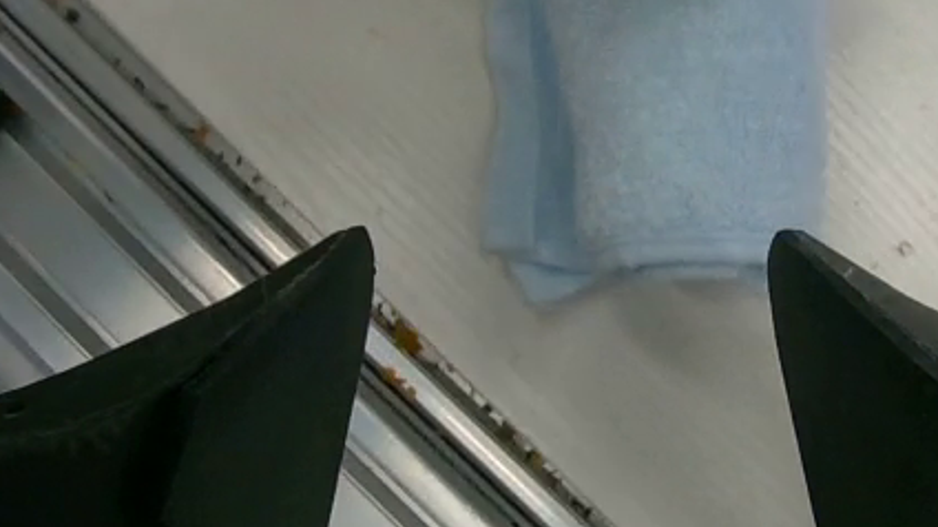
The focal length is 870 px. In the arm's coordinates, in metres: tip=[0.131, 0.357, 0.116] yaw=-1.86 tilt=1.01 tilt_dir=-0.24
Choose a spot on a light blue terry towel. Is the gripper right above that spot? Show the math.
Light blue terry towel: at (655, 32)
Where the gripper would land: (590, 253)
Offset right in the picture ≈ 0.015 m
Offset up in the picture ≈ 0.050 m
Picture right, in the arm's axes = (cos(yaw), sin(yaw)) = (cos(-1.86), sin(-1.86)) = (-0.285, -0.958)
Picture up, in the arm's axes = (-sin(yaw), cos(yaw)) = (0.958, -0.285)
Move = offset right · picture right + offset up · picture up = 0.015 · (-0.285, -0.958) + 0.050 · (0.958, -0.285) = (0.044, -0.029) m
Target = tip + move = (0.131, 0.357) + (0.044, -0.029) = (0.175, 0.328) m
Distance to move = √(0.044² + (-0.029)²) = 0.053 m
Lined up (within 0.02 m)? 0.053 ≥ 0.02, so no
